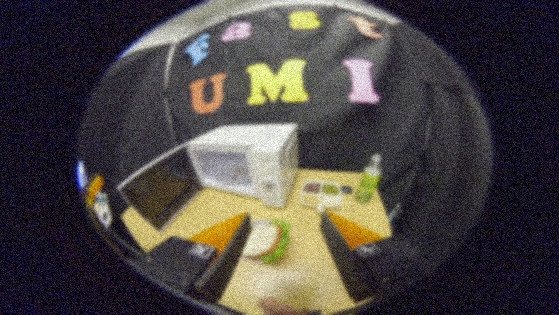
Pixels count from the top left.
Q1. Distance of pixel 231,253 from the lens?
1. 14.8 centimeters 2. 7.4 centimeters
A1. 2

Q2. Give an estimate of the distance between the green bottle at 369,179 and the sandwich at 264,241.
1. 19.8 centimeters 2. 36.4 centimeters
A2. 2

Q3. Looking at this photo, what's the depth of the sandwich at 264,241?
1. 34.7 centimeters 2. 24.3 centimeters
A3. 2

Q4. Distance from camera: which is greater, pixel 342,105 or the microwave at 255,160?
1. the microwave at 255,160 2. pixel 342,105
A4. 2

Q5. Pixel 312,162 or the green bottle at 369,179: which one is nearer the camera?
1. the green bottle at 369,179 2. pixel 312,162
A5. 1

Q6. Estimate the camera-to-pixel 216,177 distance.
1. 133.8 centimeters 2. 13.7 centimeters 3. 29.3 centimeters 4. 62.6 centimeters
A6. 4

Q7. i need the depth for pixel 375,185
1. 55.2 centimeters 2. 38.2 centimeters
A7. 2

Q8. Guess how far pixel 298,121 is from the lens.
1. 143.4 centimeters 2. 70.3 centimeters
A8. 2

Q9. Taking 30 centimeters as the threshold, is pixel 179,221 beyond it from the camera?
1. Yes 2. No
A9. 1

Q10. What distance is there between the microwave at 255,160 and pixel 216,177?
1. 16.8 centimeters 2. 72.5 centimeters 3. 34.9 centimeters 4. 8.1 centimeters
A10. 3

